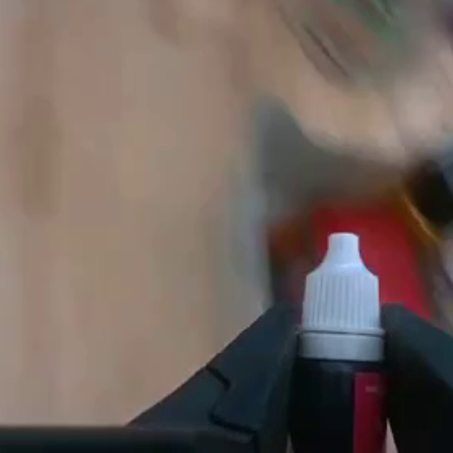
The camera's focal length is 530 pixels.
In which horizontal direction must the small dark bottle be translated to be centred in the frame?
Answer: Left
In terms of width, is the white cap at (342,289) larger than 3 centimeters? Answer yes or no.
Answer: No
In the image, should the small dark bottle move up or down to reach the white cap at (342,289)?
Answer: Up
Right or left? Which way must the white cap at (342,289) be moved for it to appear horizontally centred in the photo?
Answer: Left
